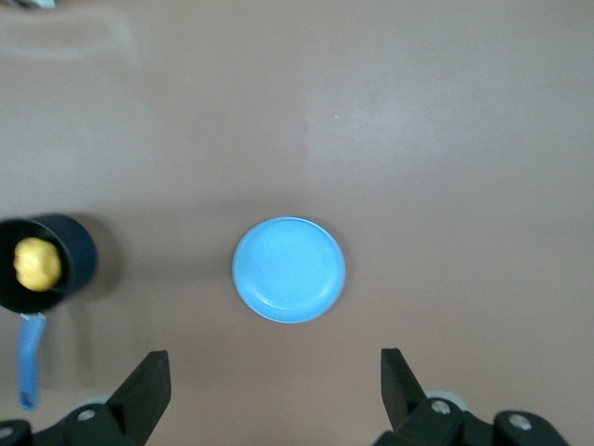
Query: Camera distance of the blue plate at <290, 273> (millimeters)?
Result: It's 662 millimeters away.
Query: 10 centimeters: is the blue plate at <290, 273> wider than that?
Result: Yep
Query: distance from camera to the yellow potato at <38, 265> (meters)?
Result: Approximately 0.609 meters.
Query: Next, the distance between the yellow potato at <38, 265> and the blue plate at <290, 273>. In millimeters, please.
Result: Somewhere around 433 millimeters.
